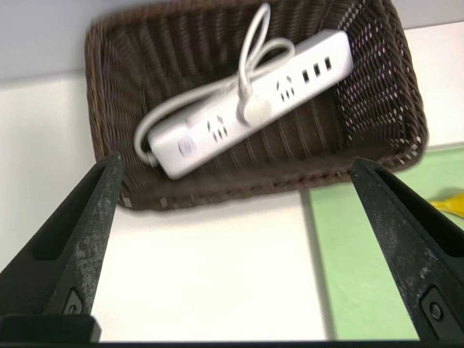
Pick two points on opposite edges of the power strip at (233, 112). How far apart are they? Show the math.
Actual size ≈ 23.8 cm
Endpoints: (156, 158), (349, 44)
Apparent size = √((349 − 156)² + (158 − 44)²) = 224 px
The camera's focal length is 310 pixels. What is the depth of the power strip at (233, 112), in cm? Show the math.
Depth = focal length × actual size / apparent size = 310 × 23.8 / 224 = 32.9 cm
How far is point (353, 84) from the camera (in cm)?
34.6
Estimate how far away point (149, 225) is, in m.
0.369
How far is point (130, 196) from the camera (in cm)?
27.8
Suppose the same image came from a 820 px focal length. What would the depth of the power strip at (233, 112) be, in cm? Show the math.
Depth = focal length × actual size / apparent size = 820 × 23.8 / 224 = 87.1 cm
